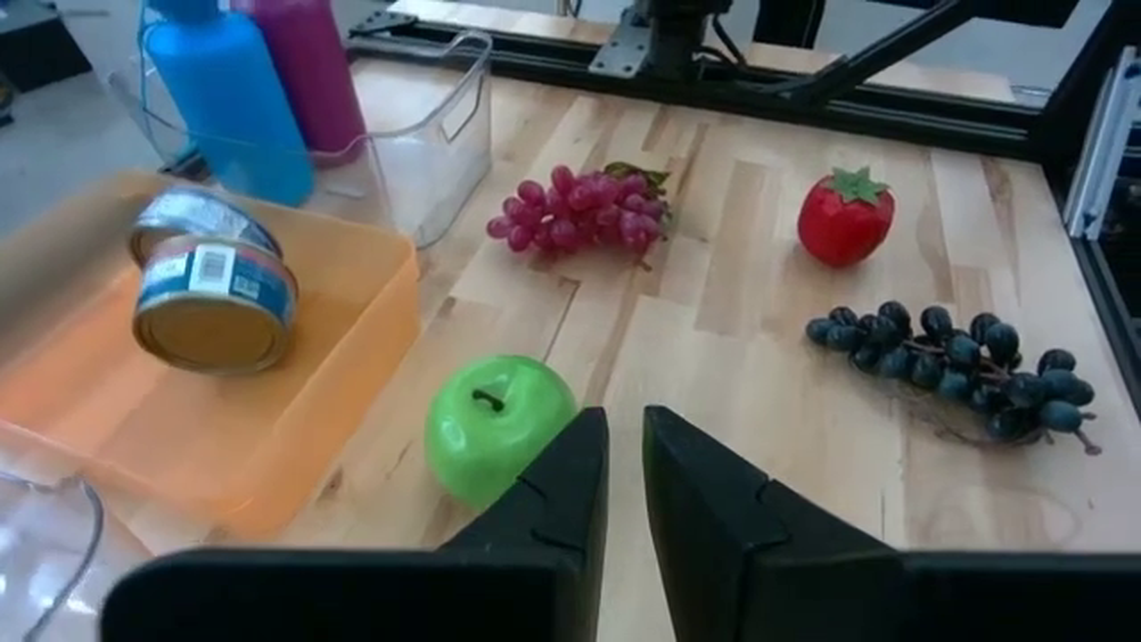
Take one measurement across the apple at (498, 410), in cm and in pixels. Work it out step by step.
Actual span ≈ 7.4 cm
Edge pixels: (437, 476), (542, 364)
Apparent span = √((542 - 437)² + (476 - 364)²) = 154 px
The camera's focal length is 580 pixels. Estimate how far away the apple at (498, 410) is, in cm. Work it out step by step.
Depth = focal length · actual span / apparent span = 580 · 7.4 / 154 = 27.9 cm
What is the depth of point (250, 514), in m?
0.275
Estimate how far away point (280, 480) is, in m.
0.289
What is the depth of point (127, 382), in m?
0.365
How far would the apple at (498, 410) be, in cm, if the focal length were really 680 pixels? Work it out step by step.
Depth = focal length · actual span / apparent span = 680 · 7.4 / 154 = 32.7 cm
